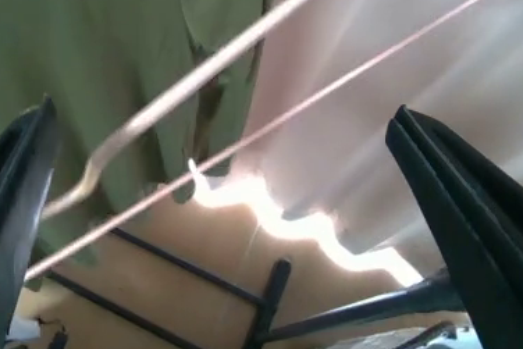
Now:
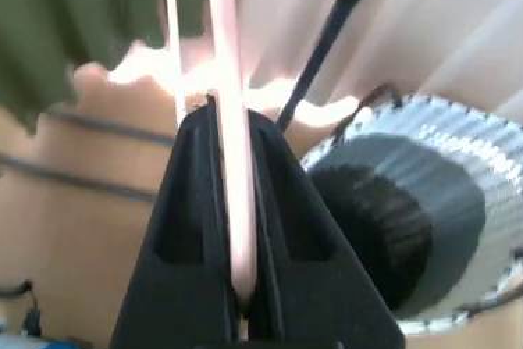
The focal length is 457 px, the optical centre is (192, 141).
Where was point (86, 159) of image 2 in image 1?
[111, 268]
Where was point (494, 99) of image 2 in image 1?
out of view
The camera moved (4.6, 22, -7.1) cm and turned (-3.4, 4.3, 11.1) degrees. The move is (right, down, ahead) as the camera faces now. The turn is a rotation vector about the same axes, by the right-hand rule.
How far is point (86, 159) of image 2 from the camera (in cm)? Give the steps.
In image 1: (111, 268)
Lens distortion: small
With the camera's turn undone = (111, 268) rotated by (3.4, -4.3, -11.1) degrees = (100, 257)
Disparity in y = 257 − 159 = 98 px
Pixels from centre = 257 − 141 = 116 px
Depth = (focal length × move down − pixels from centre × move ahead) ÷ disparity = (457 × 22 − 116 × (-7.1)) ÷ 98 = (10054 − (-823.6)) ÷ 98 = 10877.6 ÷ 98 = 111.0 cm
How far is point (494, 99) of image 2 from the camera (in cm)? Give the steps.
In image 1: out of view, so can't triangulate
Depth ≈ 102.1 cm
